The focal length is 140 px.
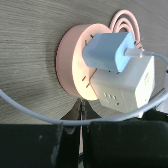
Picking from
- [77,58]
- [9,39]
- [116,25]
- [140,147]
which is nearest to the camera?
[140,147]

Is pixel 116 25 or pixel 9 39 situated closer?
pixel 9 39

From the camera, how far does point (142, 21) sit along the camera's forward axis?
335 mm

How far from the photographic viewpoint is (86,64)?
0.161m

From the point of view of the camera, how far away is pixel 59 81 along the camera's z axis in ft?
0.572

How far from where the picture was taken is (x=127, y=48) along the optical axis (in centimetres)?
14.2

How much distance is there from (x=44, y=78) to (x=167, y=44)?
620mm

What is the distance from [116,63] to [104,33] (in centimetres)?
4.4

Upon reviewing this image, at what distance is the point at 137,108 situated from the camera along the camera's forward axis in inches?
6.15

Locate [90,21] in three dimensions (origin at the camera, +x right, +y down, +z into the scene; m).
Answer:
(0.010, -0.089, 0.197)

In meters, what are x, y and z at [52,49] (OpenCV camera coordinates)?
(-0.036, -0.040, 0.158)

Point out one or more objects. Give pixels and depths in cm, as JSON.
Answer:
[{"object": "blue plug", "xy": [108, 52], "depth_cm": 13.3}, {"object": "pink-and-white socket", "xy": [68, 61], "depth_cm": 15.0}]

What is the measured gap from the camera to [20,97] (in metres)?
0.140

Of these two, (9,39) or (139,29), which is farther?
(139,29)

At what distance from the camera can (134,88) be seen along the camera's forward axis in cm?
13.8

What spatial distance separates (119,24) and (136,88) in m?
0.152

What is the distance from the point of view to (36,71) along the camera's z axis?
0.485ft

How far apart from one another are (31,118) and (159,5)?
0.474 m
